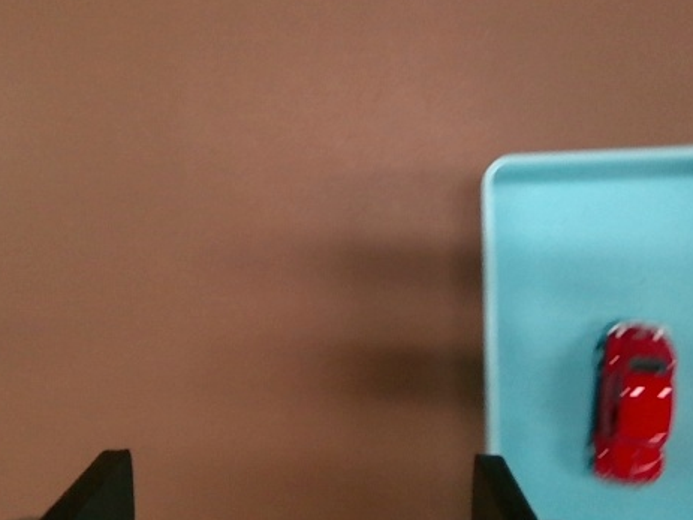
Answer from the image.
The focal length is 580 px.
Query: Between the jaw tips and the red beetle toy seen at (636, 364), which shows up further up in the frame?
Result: the red beetle toy seen at (636, 364)
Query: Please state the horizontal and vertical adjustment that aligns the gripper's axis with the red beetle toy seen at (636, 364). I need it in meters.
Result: 0.200 to the right / 0.033 down
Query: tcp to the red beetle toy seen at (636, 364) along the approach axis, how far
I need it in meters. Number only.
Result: 0.203
